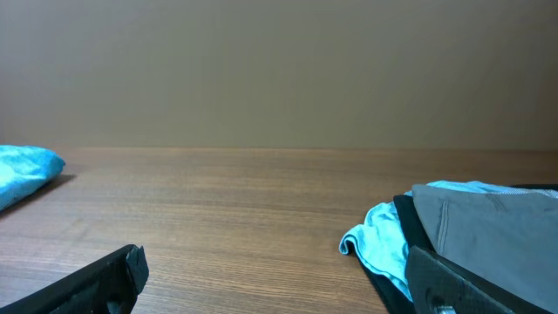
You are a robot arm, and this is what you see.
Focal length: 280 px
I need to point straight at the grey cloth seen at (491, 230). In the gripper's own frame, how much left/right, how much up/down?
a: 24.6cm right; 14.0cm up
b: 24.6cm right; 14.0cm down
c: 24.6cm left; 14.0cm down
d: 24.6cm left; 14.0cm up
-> b
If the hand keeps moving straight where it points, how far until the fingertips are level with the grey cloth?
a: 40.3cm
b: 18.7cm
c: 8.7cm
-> b
